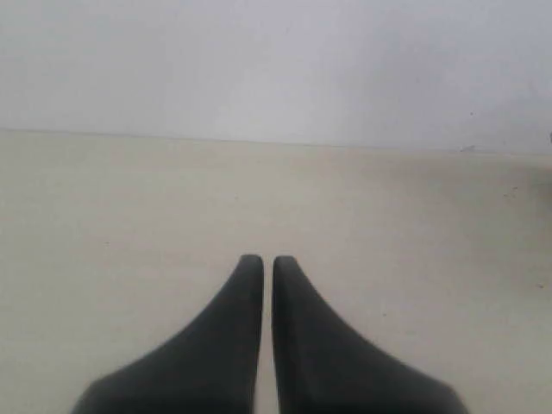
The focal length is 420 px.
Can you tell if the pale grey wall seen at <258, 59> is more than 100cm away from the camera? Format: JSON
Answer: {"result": false}
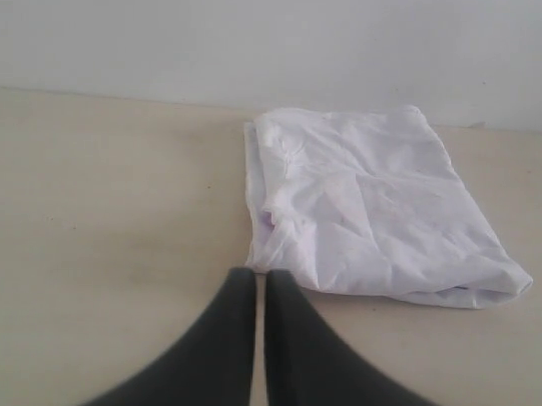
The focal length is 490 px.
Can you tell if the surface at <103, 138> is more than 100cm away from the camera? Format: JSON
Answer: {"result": false}
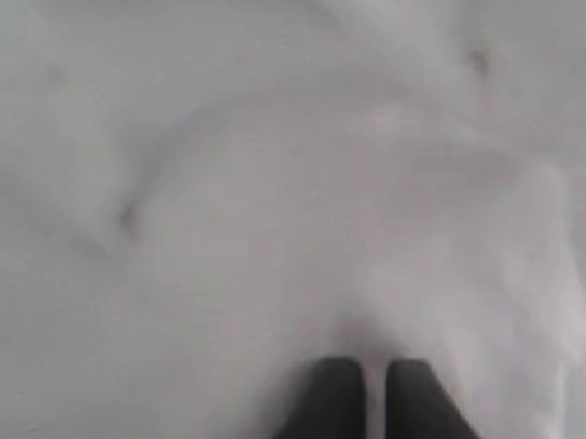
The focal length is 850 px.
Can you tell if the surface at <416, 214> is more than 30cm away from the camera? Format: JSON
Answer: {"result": false}
